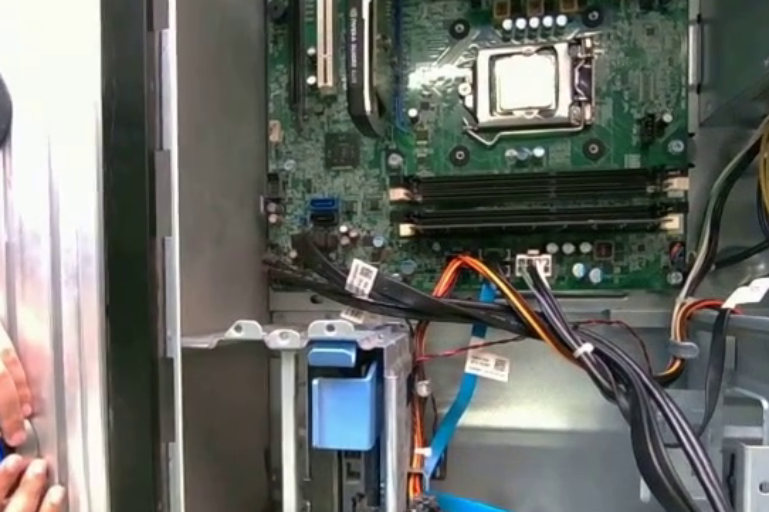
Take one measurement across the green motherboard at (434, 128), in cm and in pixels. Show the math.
Real span ≈ 24.1 cm
Edges: (268, 128), (687, 128)
Apparent span = 687 − 268 = 419 px
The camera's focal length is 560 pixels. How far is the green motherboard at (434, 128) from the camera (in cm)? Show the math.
Distance = focal length × real span / apparent span = 560 × 24.1 / 419 = 32.2 cm
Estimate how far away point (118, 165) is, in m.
0.202
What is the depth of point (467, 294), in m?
0.333
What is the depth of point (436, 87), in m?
0.333
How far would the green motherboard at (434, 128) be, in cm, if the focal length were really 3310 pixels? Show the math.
Distance = focal length × real span / apparent span = 3310 × 24.1 / 419 = 190.4 cm
